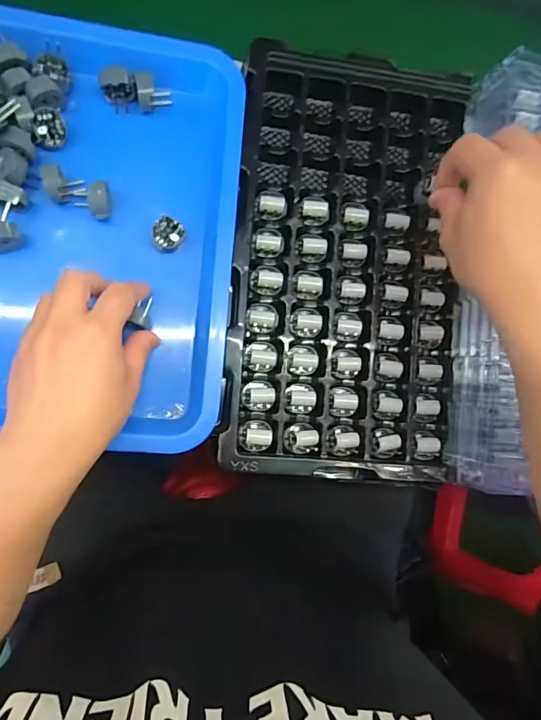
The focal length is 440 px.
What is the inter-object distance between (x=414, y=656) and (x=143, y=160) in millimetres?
445

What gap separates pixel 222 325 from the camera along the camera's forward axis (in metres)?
0.352

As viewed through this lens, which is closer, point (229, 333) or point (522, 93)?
point (229, 333)

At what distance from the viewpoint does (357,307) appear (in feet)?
1.266

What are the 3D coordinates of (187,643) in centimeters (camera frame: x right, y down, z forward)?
(-5.7, 19.6, 30.2)

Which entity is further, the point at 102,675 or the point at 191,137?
the point at 191,137

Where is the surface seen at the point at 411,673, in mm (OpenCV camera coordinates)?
(92, 206, 293)

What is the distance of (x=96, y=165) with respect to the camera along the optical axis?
0.377m

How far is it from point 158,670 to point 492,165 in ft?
1.244

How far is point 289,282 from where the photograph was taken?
371 millimetres

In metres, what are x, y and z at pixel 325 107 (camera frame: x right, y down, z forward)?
(0.048, -0.222, 0.392)

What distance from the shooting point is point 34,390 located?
27.4cm

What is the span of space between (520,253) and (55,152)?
36.0 centimetres

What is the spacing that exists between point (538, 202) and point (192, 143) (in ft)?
0.925

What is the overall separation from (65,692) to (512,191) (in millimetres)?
396

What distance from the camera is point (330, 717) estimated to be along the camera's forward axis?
255 millimetres

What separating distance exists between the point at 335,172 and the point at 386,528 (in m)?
0.400

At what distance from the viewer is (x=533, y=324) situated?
0.284 meters

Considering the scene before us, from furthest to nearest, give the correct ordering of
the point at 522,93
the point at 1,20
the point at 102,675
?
the point at 522,93
the point at 1,20
the point at 102,675

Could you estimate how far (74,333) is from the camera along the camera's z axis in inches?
11.24

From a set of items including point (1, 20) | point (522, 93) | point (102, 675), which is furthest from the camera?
point (522, 93)

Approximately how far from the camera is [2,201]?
0.334m

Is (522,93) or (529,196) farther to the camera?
(522,93)
